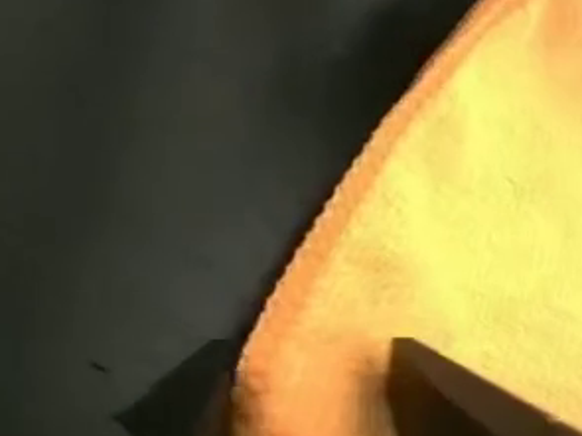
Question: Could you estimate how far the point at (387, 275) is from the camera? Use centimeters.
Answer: 11.7 cm

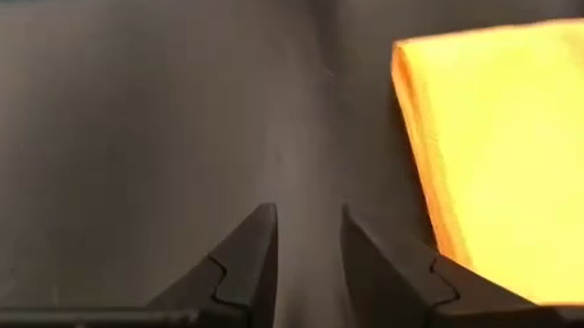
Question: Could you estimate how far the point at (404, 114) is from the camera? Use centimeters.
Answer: 16.3 cm

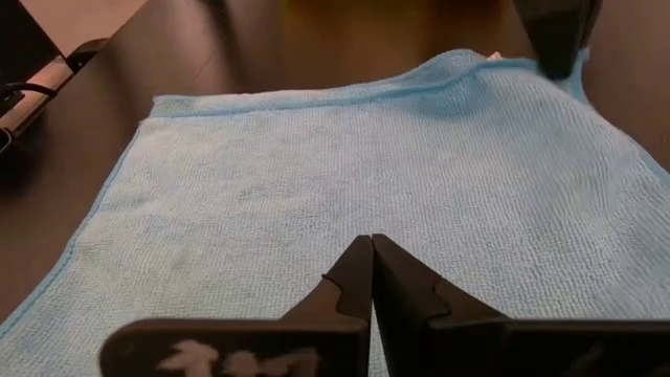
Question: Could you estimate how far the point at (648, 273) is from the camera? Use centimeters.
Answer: 13.7 cm

